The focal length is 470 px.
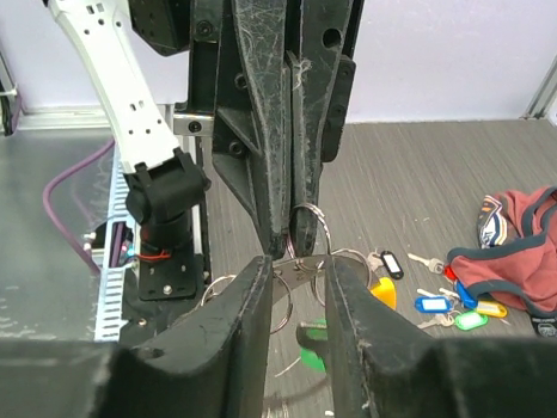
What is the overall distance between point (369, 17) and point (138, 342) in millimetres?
620

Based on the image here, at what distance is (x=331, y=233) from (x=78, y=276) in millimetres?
344

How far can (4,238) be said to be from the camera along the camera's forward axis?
2.096 feet

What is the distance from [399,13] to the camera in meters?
0.787

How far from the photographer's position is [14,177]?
716 millimetres

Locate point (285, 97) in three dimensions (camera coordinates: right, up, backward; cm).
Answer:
(0.3, 3.9, -16.6)

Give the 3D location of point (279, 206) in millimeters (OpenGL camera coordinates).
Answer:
(0, 1, -156)

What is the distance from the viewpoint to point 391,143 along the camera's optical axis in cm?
83.8

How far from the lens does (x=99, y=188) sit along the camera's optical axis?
71.4cm

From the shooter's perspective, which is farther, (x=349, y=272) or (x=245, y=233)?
(x=245, y=233)

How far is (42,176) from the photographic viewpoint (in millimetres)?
721

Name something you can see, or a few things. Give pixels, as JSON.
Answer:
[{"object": "green tag", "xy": [313, 361]}, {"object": "yellow-orange tag", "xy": [384, 293]}]

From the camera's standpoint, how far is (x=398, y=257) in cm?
66.2

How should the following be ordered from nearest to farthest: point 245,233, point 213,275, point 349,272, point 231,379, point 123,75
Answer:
point 231,379 < point 349,272 < point 123,75 < point 213,275 < point 245,233

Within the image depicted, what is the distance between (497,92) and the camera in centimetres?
94.1

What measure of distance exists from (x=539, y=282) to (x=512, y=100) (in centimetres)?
51.0

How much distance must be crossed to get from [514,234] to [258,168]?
0.606 meters

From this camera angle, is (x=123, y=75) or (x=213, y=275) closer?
(x=123, y=75)
